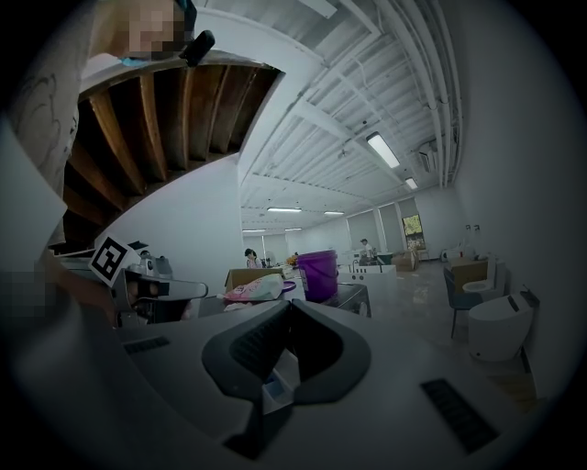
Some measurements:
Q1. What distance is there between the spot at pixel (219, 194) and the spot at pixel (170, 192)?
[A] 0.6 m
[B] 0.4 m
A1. A

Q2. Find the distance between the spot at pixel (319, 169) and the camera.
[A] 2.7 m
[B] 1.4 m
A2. A

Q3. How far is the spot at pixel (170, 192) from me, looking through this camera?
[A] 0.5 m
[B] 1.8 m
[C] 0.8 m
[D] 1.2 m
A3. D

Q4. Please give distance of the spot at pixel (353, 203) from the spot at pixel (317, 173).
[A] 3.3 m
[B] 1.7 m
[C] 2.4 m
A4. C

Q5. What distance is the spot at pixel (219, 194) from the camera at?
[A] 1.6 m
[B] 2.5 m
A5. A

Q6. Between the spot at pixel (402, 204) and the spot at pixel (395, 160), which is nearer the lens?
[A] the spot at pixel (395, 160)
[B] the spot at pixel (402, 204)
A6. A

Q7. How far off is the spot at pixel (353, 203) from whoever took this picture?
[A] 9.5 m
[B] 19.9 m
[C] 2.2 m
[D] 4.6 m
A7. D

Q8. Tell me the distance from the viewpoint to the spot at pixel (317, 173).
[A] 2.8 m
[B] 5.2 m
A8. A

